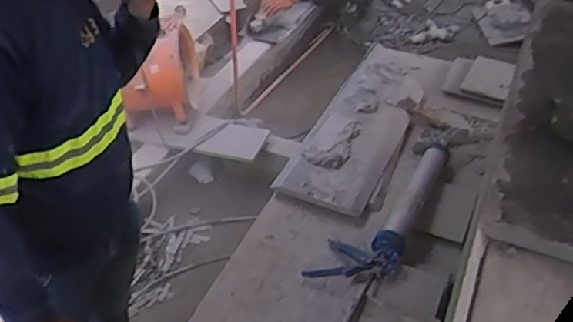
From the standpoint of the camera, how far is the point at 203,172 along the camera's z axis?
2.703 m

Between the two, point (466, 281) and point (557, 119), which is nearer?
point (466, 281)

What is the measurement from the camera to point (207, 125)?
263.8 centimetres

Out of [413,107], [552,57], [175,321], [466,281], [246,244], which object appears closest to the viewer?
[466,281]

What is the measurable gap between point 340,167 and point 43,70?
0.752 meters

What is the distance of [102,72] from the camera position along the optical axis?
108.5 centimetres

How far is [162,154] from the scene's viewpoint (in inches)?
103.11

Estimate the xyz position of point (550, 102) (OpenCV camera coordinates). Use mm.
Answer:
(425, -95, 944)

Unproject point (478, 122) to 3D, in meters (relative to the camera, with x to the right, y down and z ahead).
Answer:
(0.528, -0.105, 1.607)

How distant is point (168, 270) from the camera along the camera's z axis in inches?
86.49

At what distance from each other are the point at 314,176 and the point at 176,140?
50.74 inches

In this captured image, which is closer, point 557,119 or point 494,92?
point 557,119

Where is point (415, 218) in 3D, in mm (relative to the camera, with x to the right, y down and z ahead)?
(282, 125, 1279)

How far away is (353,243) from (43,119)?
702 millimetres

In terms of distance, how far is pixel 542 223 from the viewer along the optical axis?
0.733 m

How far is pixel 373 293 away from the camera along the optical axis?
109.4 cm

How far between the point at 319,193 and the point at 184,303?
40.21 inches

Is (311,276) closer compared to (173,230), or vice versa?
(311,276)

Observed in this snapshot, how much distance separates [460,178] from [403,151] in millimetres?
157

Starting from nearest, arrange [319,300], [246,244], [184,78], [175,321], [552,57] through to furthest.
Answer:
[552,57], [319,300], [246,244], [175,321], [184,78]

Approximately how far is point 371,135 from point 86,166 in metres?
0.785

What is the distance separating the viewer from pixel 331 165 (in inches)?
56.99

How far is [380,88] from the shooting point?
68.06 inches
